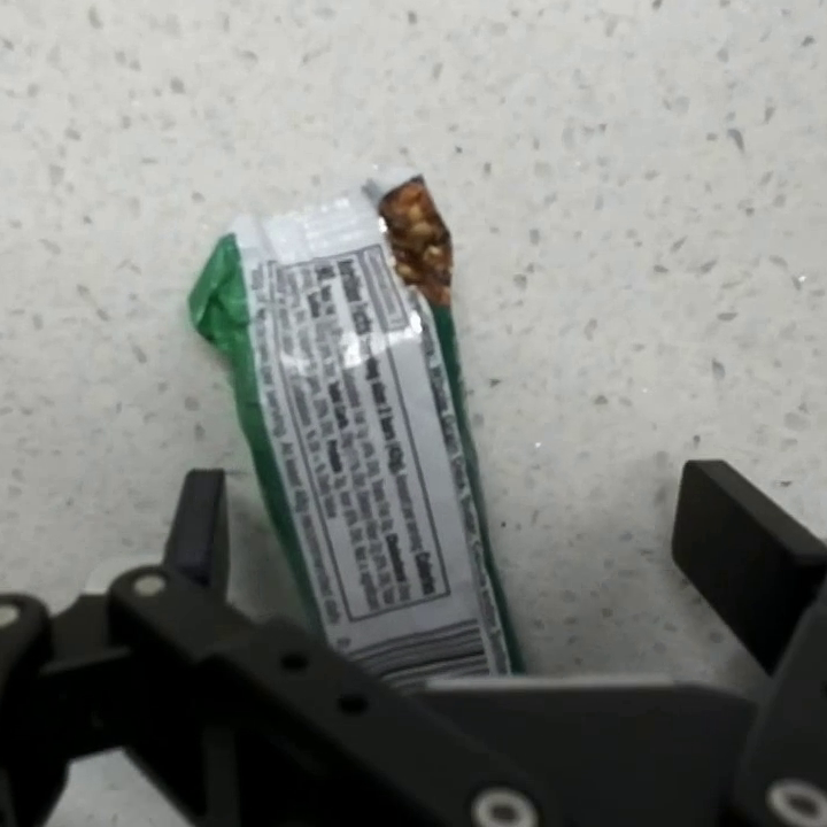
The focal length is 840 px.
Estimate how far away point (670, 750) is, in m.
0.08
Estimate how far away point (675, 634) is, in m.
0.18
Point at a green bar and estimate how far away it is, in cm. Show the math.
Location: (368, 460)
Opposite edges: (252, 456), (466, 420)
Apparent span = sqrt((466 - 252)^2 + (456 - 420)^2) = 217 px
Real span ≈ 3.8 cm
Depth = focal length * real span / apparent span = 840 * 3.8 / 217 = 14.7 cm
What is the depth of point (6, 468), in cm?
18.0
